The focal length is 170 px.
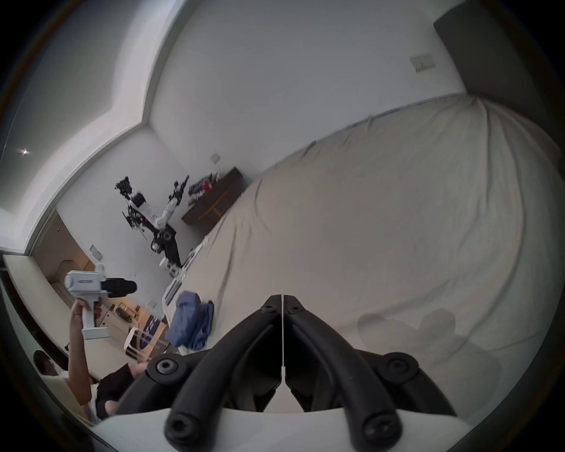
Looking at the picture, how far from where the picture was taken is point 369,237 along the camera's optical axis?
1.012 ft

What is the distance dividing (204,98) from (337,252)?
184.2cm

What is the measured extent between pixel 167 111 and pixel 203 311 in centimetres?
237.0

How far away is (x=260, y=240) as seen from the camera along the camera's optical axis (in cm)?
58.4

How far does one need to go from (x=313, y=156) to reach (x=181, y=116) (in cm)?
173.7

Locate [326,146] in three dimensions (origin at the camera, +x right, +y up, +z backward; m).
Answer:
(0.278, 0.505, -0.958)

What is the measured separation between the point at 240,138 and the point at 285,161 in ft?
1.881

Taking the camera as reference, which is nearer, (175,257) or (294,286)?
(294,286)

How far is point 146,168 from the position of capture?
178.9 cm

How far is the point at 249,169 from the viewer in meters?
1.758

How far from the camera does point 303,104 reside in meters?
1.037

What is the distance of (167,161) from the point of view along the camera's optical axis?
201.3 cm

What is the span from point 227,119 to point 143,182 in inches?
60.50

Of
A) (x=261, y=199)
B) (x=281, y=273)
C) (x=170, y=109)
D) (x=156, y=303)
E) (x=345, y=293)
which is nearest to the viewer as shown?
(x=345, y=293)

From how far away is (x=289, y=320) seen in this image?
3.06 inches

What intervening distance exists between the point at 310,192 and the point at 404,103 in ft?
3.224

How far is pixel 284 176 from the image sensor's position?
1021 millimetres

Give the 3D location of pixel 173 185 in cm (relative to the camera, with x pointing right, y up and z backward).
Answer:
(-161.1, 60.6, -207.4)

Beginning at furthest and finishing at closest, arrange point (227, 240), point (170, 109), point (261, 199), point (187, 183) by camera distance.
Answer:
point (187, 183)
point (170, 109)
point (261, 199)
point (227, 240)

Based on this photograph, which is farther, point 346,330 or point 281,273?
point 281,273

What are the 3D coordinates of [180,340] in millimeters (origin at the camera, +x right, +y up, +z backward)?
(-277, -309, -327)

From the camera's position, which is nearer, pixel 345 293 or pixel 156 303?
pixel 345 293

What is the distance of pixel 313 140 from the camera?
124.7 cm
